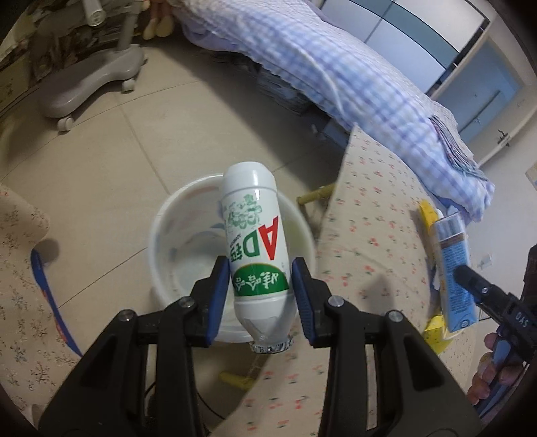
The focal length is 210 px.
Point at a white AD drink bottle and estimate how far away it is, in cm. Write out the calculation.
Location: (255, 235)
Endpoints: (229, 261), (288, 253)
Size in pixels = sqrt((288 - 229)^2 + (261 - 253)^2) = 60 px
True size ≈ 3.4 cm
Depth = focal length * true size / size in pixels = 210 * 3.4 / 60 = 11.9 cm
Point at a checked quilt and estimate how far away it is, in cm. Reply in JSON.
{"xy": [336, 74], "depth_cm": 46.7}
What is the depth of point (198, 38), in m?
0.739
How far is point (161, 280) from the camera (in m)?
0.168
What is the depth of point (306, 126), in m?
0.878
